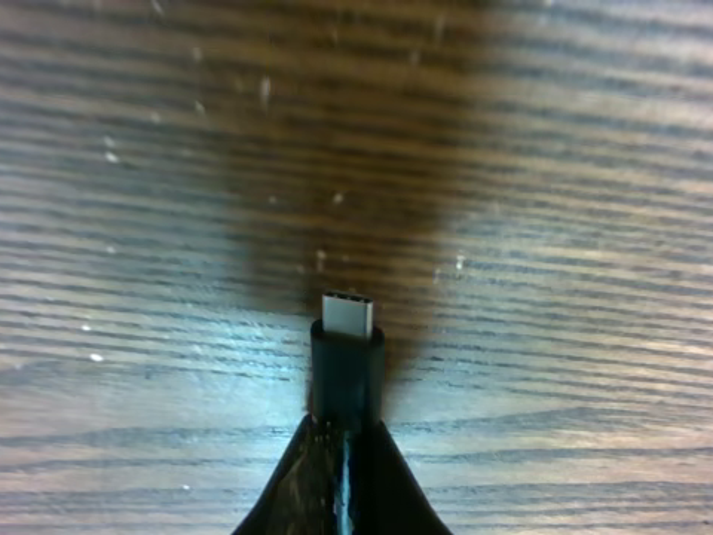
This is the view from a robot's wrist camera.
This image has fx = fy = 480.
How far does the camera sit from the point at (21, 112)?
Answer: 6.7 cm
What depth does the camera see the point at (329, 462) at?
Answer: 7.4 cm
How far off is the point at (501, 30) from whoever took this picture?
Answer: 6.0 cm
